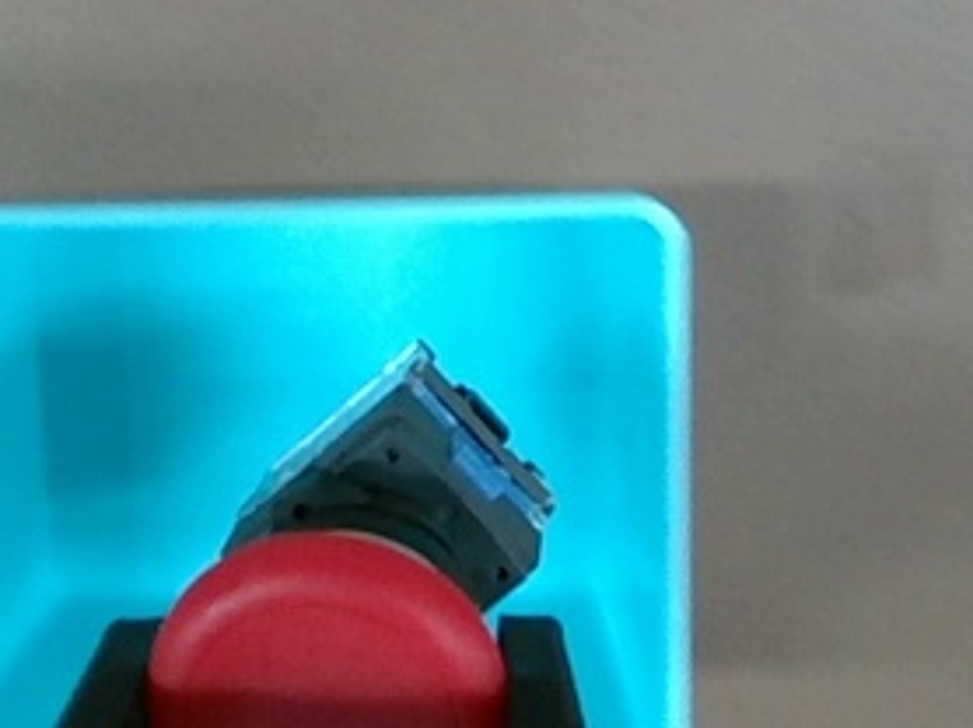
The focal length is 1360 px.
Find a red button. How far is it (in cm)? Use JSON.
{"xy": [320, 677], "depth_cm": 13.7}
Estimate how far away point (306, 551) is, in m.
0.139
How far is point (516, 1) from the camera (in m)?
0.288
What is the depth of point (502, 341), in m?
0.296
